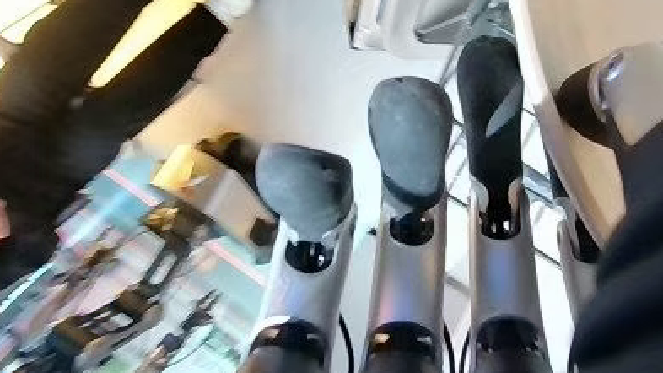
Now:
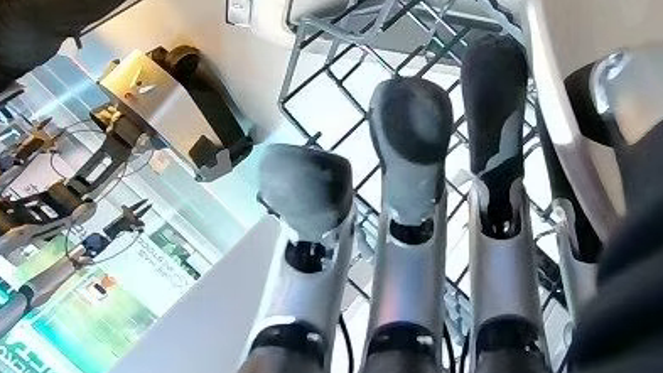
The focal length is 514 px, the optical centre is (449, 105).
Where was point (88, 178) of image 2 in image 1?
[152, 280]
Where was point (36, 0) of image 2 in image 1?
[97, 108]
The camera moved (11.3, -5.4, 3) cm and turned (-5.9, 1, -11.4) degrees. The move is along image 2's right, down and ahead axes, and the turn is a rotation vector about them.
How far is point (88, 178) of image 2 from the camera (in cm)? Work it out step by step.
Match in image 1: (152, 280)
Lens distortion: small
With the camera's turn undone = (152, 280) rotated by (5.9, -1, 11.4) degrees = (124, 163)
Disparity in x = 124 - 88 = 36 px
Pixels from centre = 124 - 449 = -325 px
Depth = (focal length · move right - pixels from centre · move ahead) / disparity = (514 · 11.3 - (-325) · 3) / 36 = (5808.2 - (-975)) / 36 = 6783.2 / 36 = 188.4 cm
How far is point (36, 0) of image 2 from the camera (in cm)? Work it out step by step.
Match in image 1: (97, 108)
Lens distortion: small
With the camera's turn undone = (97, 108) rotated by (5.9, -1, 11.4) degrees = (91, -17)
Disparity in x = 91 - 36 = 55 px
Pixels from centre = 91 - 449 = -358 px
Depth = (focal length · move right - pixels from centre · move ahead) / disparity = (514 · 11.3 - (-358) · 3) / 55 = (5808.2 - (-1074)) / 55 = 6882.2 / 55 = 125.1 cm
